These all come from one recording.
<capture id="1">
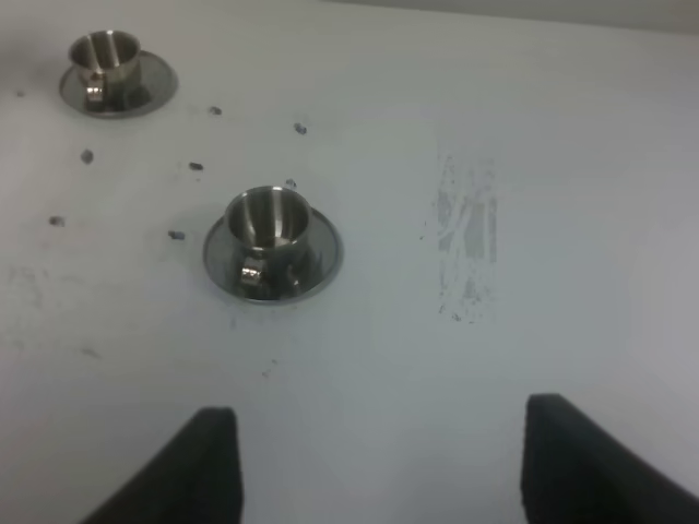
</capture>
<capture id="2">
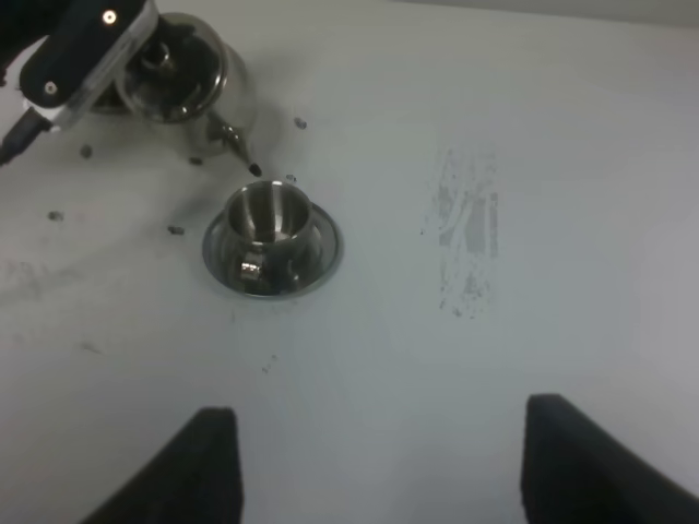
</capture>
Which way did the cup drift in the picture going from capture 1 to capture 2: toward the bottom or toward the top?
toward the bottom
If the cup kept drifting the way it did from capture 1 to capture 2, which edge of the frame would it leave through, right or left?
right
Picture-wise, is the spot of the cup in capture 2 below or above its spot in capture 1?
below
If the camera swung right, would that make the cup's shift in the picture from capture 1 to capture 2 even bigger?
no
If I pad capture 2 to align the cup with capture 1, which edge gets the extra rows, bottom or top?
bottom
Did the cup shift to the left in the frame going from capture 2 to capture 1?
yes
